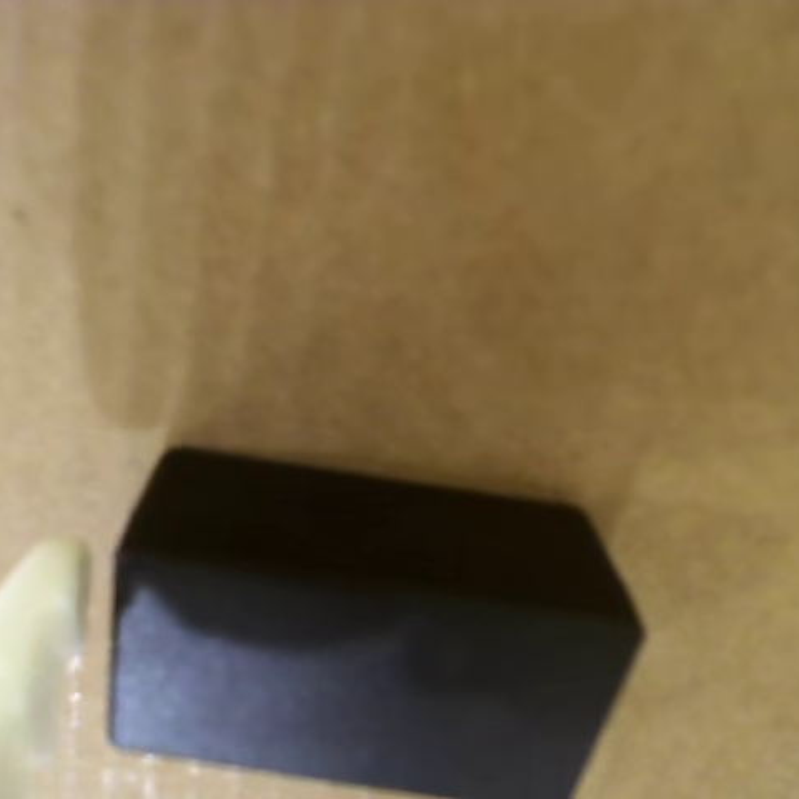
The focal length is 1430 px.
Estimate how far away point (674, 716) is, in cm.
12.1
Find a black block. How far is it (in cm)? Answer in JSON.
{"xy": [372, 640], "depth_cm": 9.7}
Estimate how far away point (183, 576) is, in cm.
9.6
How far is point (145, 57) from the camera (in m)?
0.095
